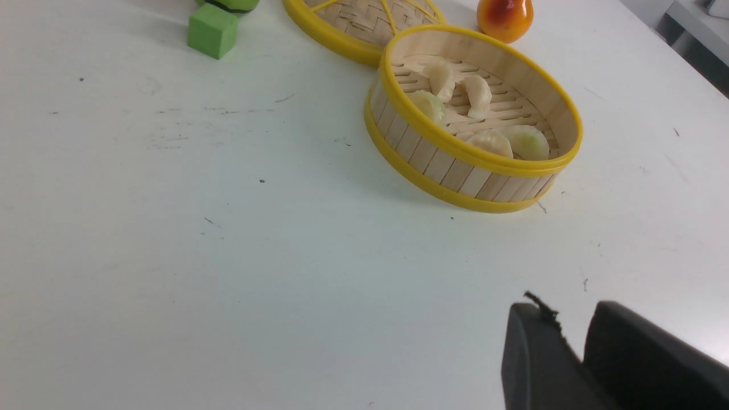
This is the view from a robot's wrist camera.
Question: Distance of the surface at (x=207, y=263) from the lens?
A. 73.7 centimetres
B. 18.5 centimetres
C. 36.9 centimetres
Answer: C.

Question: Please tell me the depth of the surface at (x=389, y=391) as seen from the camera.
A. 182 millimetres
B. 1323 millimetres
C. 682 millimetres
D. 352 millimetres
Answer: D.

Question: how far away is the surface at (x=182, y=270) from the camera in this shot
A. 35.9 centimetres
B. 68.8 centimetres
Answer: A.

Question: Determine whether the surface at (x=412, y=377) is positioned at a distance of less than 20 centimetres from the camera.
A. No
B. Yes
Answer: A.

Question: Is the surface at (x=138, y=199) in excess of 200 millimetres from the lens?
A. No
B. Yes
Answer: B.

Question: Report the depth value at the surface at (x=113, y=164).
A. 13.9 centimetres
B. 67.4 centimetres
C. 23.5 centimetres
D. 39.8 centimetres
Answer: D.

